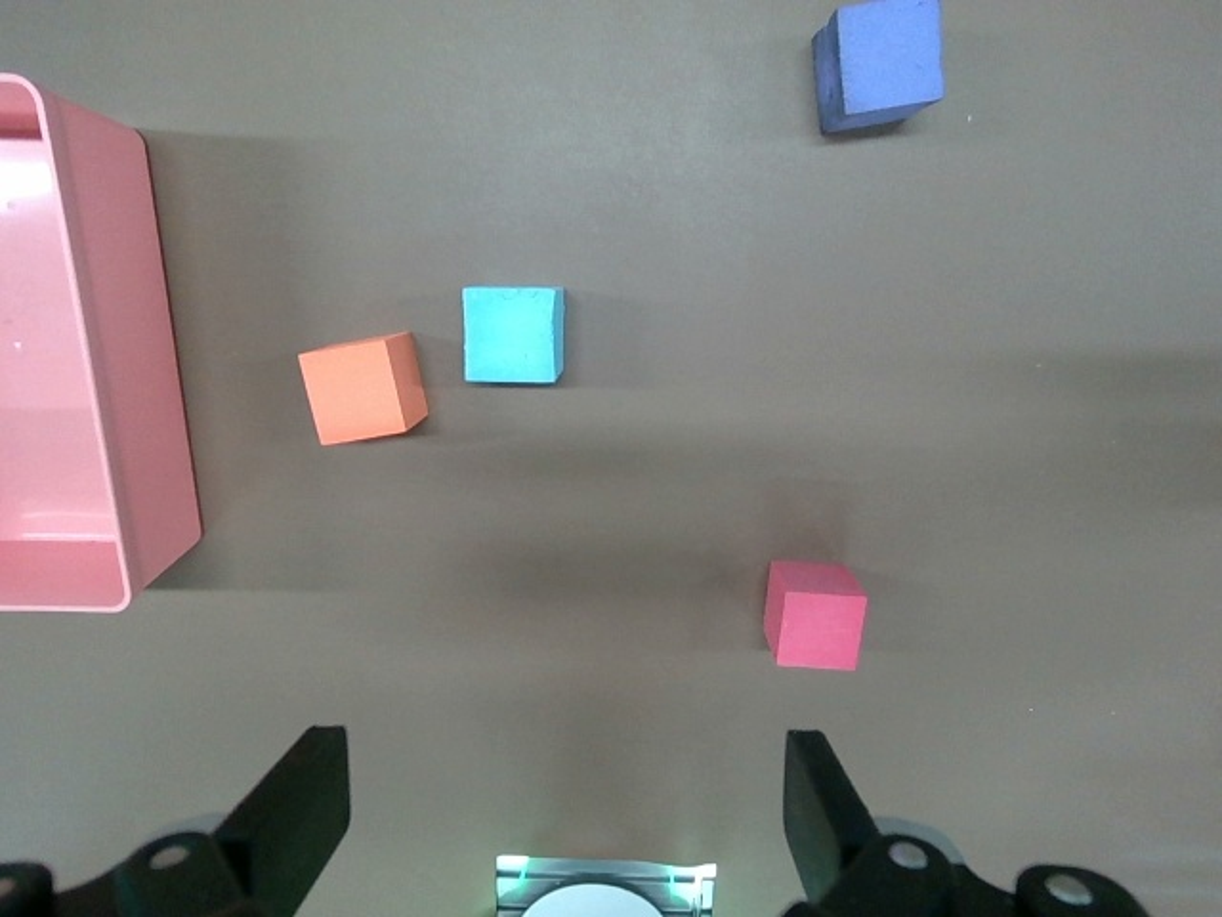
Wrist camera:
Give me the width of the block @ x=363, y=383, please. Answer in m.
approximately 0.077m
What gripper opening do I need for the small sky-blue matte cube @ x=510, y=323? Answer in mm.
approximately 62mm
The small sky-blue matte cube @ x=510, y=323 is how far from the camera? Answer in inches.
approximately 18.5in
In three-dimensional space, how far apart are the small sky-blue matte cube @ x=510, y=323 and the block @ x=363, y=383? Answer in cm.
approximately 10.5cm
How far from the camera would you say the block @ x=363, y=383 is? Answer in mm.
approximately 483mm
